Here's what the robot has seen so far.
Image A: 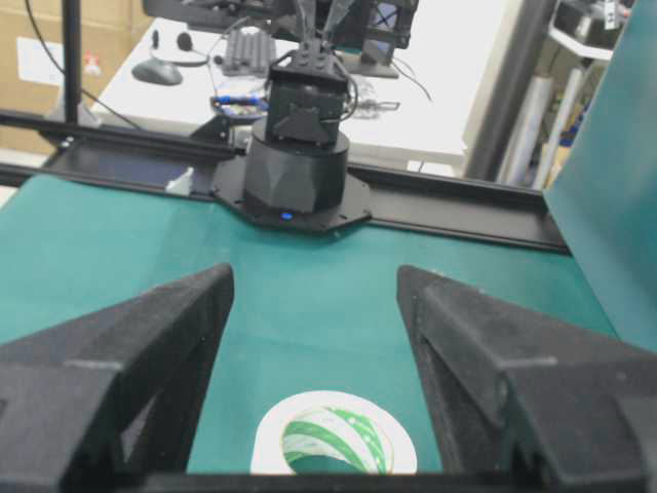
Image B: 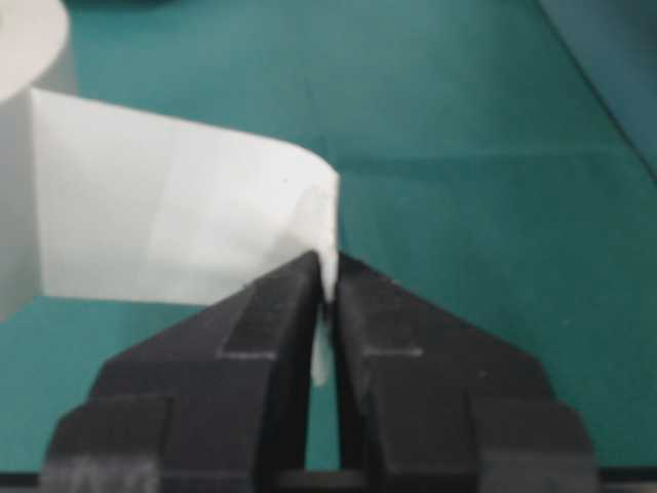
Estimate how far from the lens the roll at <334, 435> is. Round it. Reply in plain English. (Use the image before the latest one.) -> I'd estimate 50 cm.
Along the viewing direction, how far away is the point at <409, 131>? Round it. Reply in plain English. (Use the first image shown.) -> About 136 cm.
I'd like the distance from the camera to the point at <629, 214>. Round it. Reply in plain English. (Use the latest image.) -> I'd estimate 41 cm.
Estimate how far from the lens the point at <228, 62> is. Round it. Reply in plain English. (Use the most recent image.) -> 46 cm, roughly.
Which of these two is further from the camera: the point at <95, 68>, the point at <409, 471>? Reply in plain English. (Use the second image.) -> The point at <95, 68> is the more distant one.
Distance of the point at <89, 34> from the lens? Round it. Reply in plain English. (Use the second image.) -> 46 cm or so.
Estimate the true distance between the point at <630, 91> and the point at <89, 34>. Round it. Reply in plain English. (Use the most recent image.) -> roughly 37 cm
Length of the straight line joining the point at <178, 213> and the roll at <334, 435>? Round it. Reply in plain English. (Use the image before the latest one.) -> My estimate is 40 cm.
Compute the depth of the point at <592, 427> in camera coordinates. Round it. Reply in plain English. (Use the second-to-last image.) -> Estimated at 7 cm.
